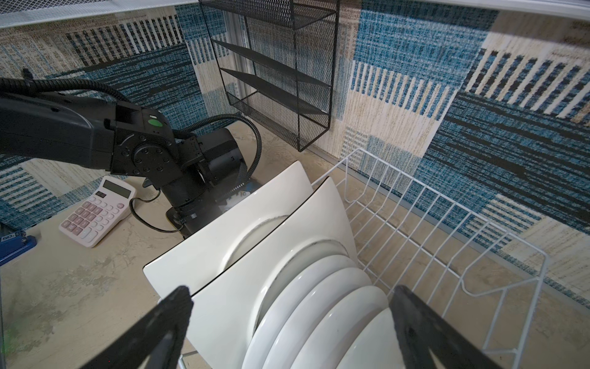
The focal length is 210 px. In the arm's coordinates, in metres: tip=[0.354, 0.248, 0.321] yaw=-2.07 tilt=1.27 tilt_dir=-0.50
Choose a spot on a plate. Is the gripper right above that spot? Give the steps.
Plate: pixel (330, 340)
Where the gripper would land: (290, 355)
Error right in the image ≈ 0.037 m
Error up in the image ≈ 0.010 m
Image right, in the arm's axes = (cos(yaw), sin(yaw)) = (cos(-2.07), sin(-2.07)) = (-0.479, -0.878)
Image up, in the arm's axes = (-sin(yaw), cos(yaw)) = (0.878, -0.479)
Move = error right · image right + error up · image up = 0.037 · (-0.479, -0.878) + 0.010 · (0.878, -0.479) = (-0.009, -0.037) m
Target = tip + move = (0.354, 0.248) + (-0.009, -0.037) = (0.345, 0.211) m
Distance to move = √((-0.009)² + (-0.037)²) = 0.038 m
Lined up (within 0.02 m)? 0.038 ≥ 0.02, so no
